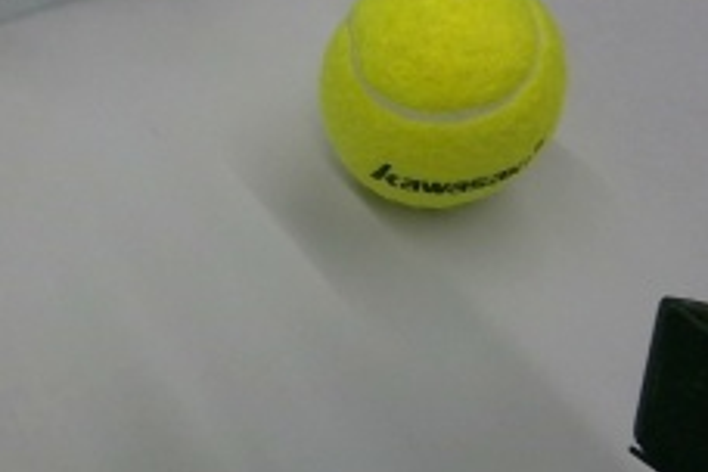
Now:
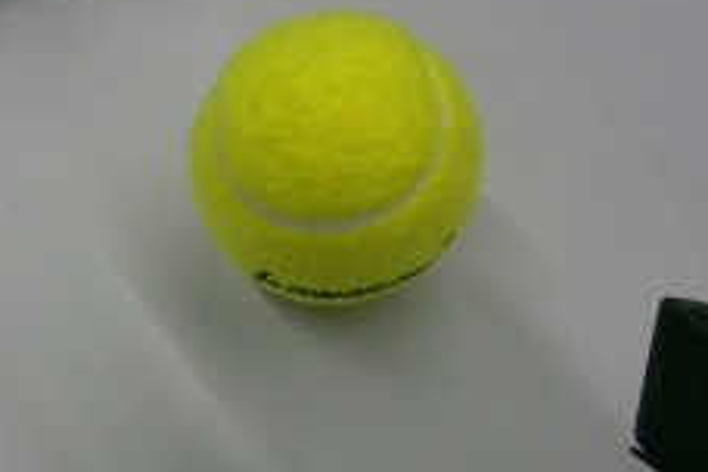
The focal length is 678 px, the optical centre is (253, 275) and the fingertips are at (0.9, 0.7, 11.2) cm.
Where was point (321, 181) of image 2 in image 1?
[444, 77]
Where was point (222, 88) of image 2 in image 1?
[356, 15]
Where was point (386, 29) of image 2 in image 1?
out of view
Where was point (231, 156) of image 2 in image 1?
[367, 62]
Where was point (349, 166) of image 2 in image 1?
[467, 65]
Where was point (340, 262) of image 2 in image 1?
[453, 150]
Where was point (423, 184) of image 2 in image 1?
[525, 86]
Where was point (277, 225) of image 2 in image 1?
[403, 117]
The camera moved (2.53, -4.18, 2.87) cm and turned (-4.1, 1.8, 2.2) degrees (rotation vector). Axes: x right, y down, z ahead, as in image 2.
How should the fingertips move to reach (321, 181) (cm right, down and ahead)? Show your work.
Match in image 1: (444, 77)
Lens distortion: small
Corrected for the turn = (444, 77) rotated by (4.1, -1.8, -2.2) degrees = (417, 18)
Disparity in y = 18 − 181 = -163 px
Pixels from centre = 18 − 275 = -257 px
Depth = (focal length × move down − pixels from centre × move ahead) / disparity = (678 × (-4.18) − (-257) × 2.87) / (-163) = (-2834.04 − (-737.59)) / (-163) = -2096.45 / (-163) = 12.9 cm
Right of the camera = (x − centre x) × depth / focal length = (321 − 253) × 12.9 / 678 = 1.3 cm
Down from the camera = (y − centre y) × depth / focal length = (181 − 275) × 12.9 / 678 = -1.8 cm
From the fingertips = (right, down, depth) − fingertips = (1.3, -1.8, 12.9) − (0.9, 0.7, 11.2) = (0.4, -2.5, 1.7) cm
If I closed now, would that point be between the fingertips? no
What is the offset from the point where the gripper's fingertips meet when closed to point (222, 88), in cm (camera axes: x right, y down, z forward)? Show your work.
Match in image 1: (356, 15)
Lens distortion: small
Corrected for the turn = (356, 15) rotated by (4.1, -1.8, -2.2) degrees = (326, -45)
Disparity in y = -45 − 88 = -133 px
Pixels from centre = -45 − 275 = -320 px
Depth = (focal length × move down − pixels from centre × move ahead) / disparity = (678 × (-4.18) − (-320) × 2.87) / (-133) = (-2834.04 − (-918.4)) / (-133) = -1915.64 / (-133) = 14.4 cm
Right of the camera = (x − centre x) × depth / focal length = (222 − 253) × 14.4 / 678 = -0.7 cm
Down from the camera = (y − centre y) × depth / focal length = (88 − 275) × 14.4 / 678 = -4.0 cm
From the fingertips = (right, down, depth) − fingertips = (-0.7, -4.0, 14.4) − (0.9, 0.7, 11.2) = (-1.6, -4.7, 3.2) cm
If I closed now, would that point be between the fingertips? no
